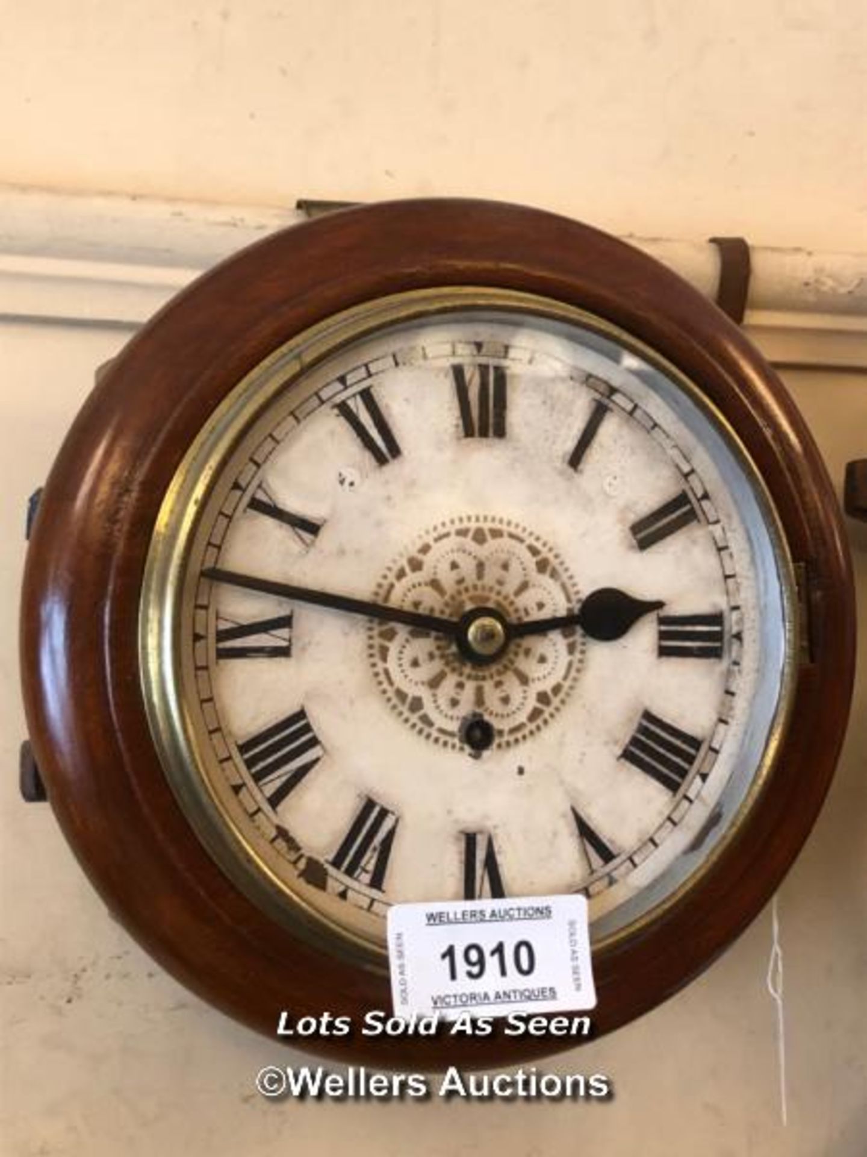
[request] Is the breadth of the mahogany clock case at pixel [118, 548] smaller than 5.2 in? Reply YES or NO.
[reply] NO.
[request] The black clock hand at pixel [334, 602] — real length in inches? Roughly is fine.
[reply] 3 in.
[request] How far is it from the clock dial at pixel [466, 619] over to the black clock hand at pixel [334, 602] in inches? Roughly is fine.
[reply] 2 in.
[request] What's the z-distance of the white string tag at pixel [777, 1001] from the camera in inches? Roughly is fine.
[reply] 32 in.
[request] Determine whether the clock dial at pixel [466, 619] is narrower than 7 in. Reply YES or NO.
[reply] NO.
